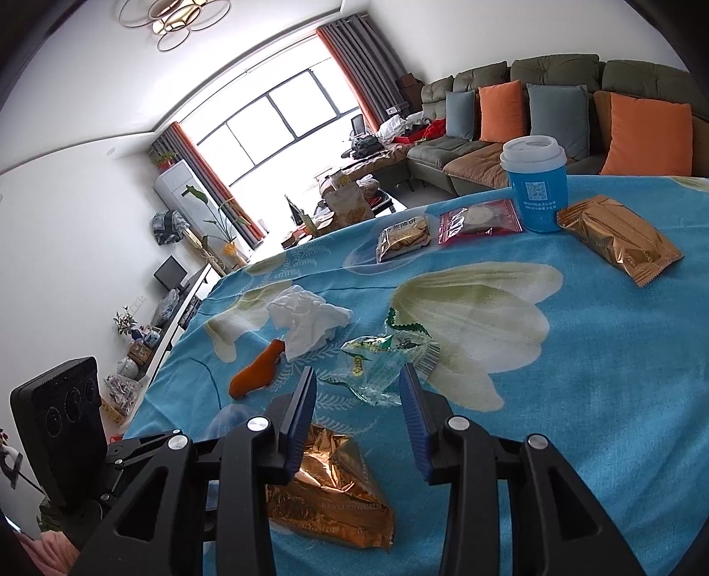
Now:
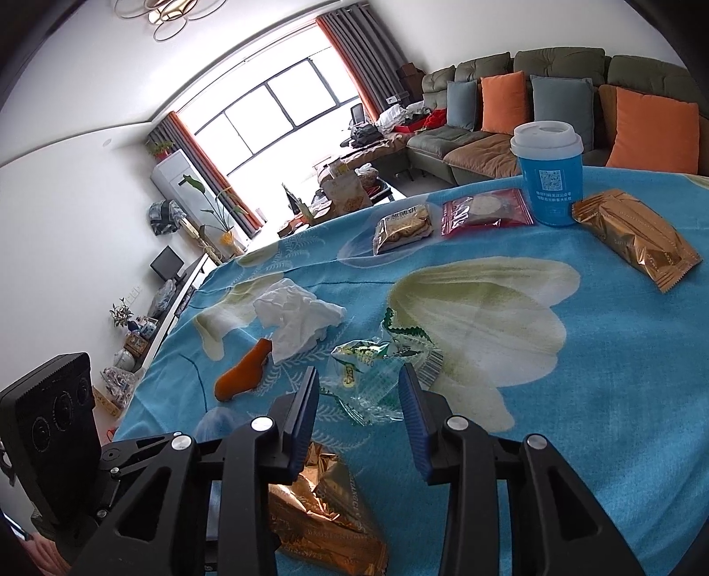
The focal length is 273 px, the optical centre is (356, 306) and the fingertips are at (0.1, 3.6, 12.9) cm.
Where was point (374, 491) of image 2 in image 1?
[381, 469]
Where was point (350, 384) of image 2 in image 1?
[358, 373]
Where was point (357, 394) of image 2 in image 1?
[365, 383]
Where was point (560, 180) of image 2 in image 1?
[545, 190]
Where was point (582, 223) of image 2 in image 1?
[567, 229]
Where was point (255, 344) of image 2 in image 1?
[268, 345]
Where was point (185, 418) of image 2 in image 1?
[198, 416]
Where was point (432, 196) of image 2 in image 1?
[431, 208]
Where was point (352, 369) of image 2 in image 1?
[361, 360]
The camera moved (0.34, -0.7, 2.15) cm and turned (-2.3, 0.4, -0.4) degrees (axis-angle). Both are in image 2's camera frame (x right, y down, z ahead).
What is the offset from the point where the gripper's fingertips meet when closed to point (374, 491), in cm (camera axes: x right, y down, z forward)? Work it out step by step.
In image 1: (381, 469)
Lens distortion: too large to triangulate
Estimated depth: about 11.0 cm
Right of the camera: about 0.9 cm
Down from the camera: about 8.9 cm
From the fingertips = (right, down, depth) - fingertips = (0.9, 8.9, 11.0) - (0.1, 3.6, 12.9) = (0.8, 5.3, -1.9) cm
Would closing now pinch that exact spot? no
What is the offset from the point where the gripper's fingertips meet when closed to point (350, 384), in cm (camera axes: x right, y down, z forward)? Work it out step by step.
In image 1: (358, 373)
Lens distortion: small
Corrected for the turn = (358, 373) rotated by (2.3, -0.4, 0.4) degrees = (356, 361)
Disparity in y = 361 - 384 = -23 px
Pixels from centre = 361 - 306 = 55 px
Depth = (focal length * move down - pixels from centre * move ahead) / disparity = (273 * (-0.7) - 55 * 2.15) / (-23) = (-191.1 - 118.25) / (-23) = -309.35 / (-23) = 13.5 cm
Right of the camera = (x - centre x) * depth / focal length = (350 - 356) * 13.5 / 273 = -0.3 cm
Down from the camera = (y - centre y) * depth / focal length = (384 - 306) * 13.5 / 273 = 3.9 cm
From the fingertips = (right, down, depth) - fingertips = (-0.3, 3.9, 13.5) - (0.1, 3.6, 12.9) = (-0.4, 0.3, 0.6) cm
Would closing now pinch that exact spot? yes
